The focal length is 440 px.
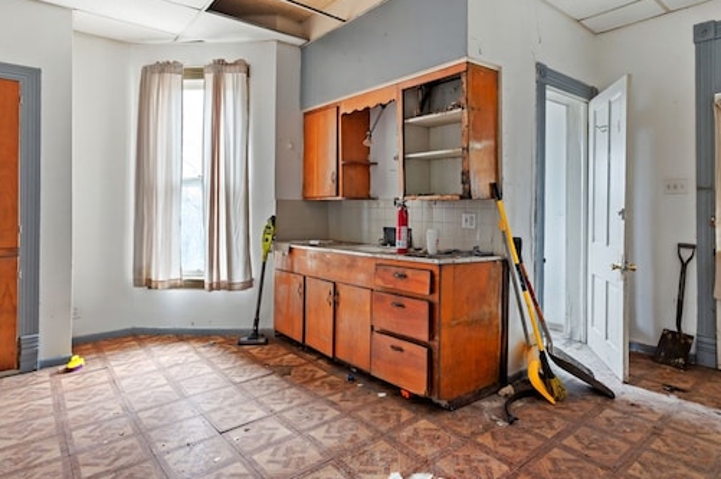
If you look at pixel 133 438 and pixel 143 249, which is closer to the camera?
pixel 133 438

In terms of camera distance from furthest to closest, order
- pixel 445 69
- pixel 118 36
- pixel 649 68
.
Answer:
pixel 118 36 > pixel 649 68 > pixel 445 69

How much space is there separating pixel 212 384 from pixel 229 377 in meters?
0.14

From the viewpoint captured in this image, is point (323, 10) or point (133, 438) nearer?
point (133, 438)

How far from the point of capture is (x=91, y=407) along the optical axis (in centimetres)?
279

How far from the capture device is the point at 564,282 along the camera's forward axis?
3.90 m

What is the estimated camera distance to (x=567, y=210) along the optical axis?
12.6 ft

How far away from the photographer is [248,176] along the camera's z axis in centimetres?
419

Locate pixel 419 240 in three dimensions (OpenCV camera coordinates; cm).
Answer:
(48, 1, 348)

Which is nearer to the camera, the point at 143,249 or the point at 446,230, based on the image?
the point at 446,230

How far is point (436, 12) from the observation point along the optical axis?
2.88 m

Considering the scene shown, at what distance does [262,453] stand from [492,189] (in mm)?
2013

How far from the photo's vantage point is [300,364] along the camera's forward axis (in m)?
3.46

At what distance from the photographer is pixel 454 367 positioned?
2.62 m

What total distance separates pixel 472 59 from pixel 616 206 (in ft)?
4.80

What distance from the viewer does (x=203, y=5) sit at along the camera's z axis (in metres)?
3.45

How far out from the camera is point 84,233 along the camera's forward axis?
415cm

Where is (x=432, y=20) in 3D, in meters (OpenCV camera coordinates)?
(0.50, -1.49, 2.92)

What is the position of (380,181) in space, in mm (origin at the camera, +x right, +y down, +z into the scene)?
(190, -518, 3920)

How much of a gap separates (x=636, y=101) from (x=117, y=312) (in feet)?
16.4

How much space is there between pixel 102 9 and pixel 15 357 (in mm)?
2690

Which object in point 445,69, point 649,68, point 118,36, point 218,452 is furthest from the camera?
point 118,36

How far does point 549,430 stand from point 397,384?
902 mm
